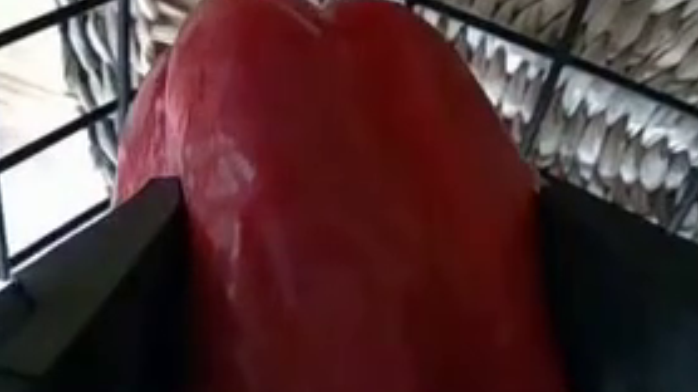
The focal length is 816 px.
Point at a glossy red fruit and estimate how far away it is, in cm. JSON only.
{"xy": [337, 199], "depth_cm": 8.5}
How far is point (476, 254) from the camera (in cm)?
8.6
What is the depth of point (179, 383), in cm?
8.6
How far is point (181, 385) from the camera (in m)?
0.085
